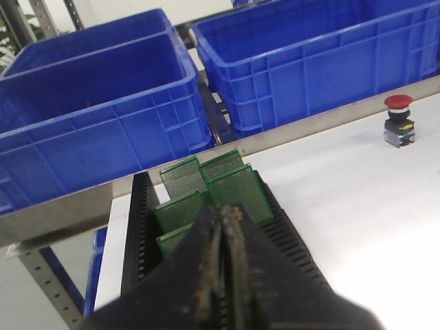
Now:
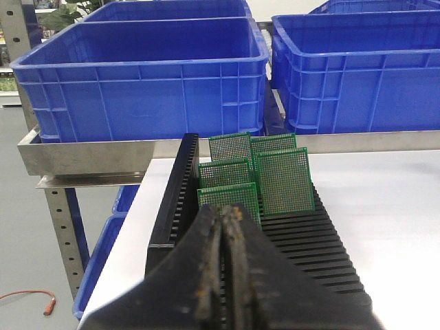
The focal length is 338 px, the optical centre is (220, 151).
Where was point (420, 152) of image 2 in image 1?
[359, 122]
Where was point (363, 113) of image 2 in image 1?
[298, 101]
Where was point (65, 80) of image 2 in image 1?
[1, 151]
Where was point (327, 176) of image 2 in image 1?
[281, 171]
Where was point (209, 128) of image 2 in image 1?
[160, 154]
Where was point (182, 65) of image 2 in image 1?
[114, 106]
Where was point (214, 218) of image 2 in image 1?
on the gripper
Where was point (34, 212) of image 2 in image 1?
[16, 267]
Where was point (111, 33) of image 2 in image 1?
[35, 80]
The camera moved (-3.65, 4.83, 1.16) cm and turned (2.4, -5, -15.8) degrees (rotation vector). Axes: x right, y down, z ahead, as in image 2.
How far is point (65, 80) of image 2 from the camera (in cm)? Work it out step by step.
In image 1: (1, 151)
Lens distortion: small
With the camera's turn undone = (1, 151) rotated by (-2.4, 5, 15.8) degrees = (47, 112)
Parallax in y = 112 - 80 = 32 px
Pixels from centre = 112 - 151 = -39 px
Depth = (focal length * move down - pixels from centre * move ahead) / parallax = (338 * 4.83 - (-39) * 1.16) / 32 = (1632.54 - (-45.24)) / 32 = 1677.78 / 32 = 52.4 cm
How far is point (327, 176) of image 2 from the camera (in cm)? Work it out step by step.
In image 1: (281, 171)
Lens distortion: small
With the camera's turn undone = (281, 171) rotated by (-2.4, 5, 15.8) degrees = (302, 206)
Parallax in y = 206 - 176 = 30 px
Pixels from centre = 206 - 151 = 55 px
Depth = (focal length * move down - pixels from centre * move ahead) / parallax = (338 * 4.83 - 55 * 1.16) / 30 = (1632.54 - 63.8) / 30 = 1568.74 / 30 = 52.3 cm
